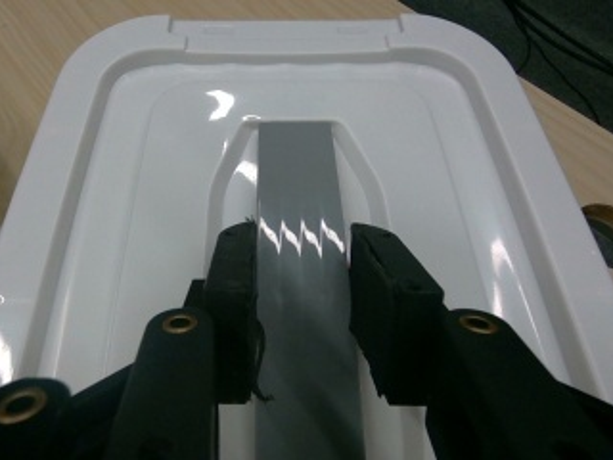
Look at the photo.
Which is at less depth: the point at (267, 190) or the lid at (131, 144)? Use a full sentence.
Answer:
Checking the point at (267, 190) against the lid at (131, 144), the one with less depth is the point at (267, 190).
